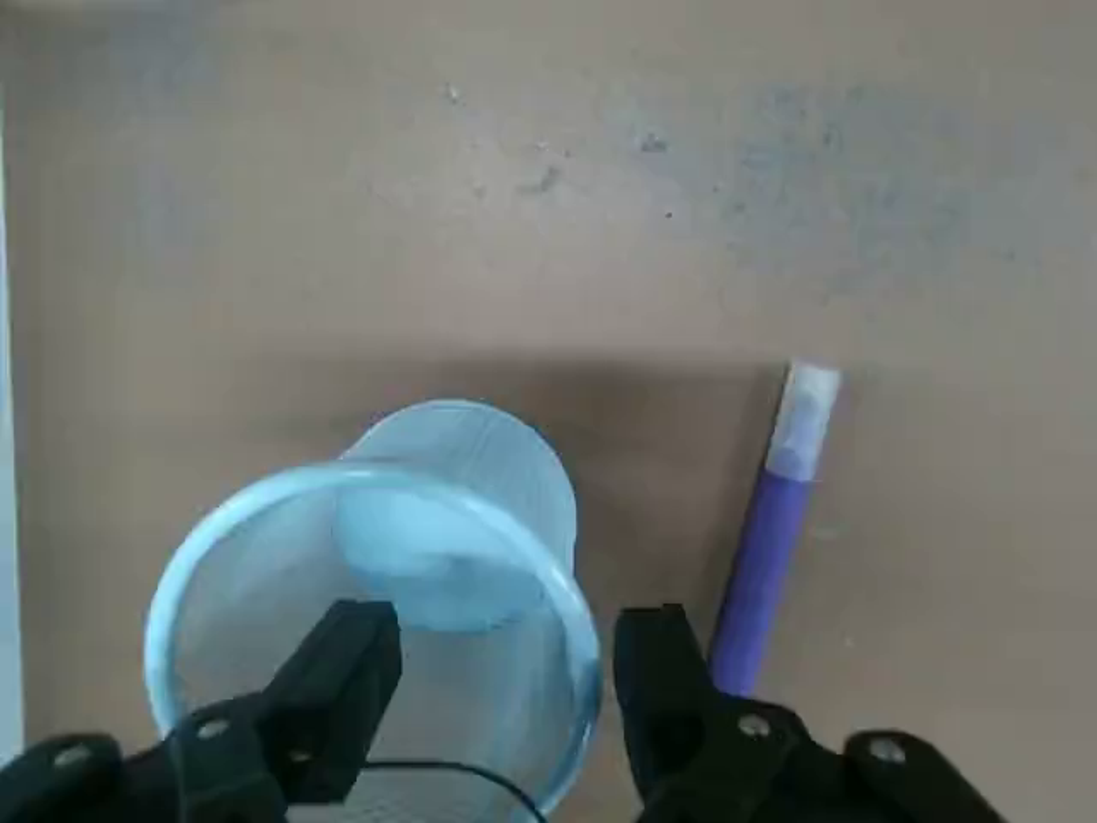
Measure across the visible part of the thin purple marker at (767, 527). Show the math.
Real size ≈ 1.8 cm
Opposite edges: (746, 521), (798, 536)
Size in the image = √((798 - 746)² + (536 - 521)²) = 54 px
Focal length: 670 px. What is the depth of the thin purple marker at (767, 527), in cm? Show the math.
Depth = focal length · real size / size in the image = 670 · 1.8 / 54 = 22.3 cm
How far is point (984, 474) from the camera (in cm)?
21.8
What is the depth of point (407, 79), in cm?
19.9
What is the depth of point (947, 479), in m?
0.218
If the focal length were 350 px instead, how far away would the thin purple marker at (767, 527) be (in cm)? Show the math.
Depth = focal length · real size / size in the image = 350 · 1.8 / 54 = 11.7 cm
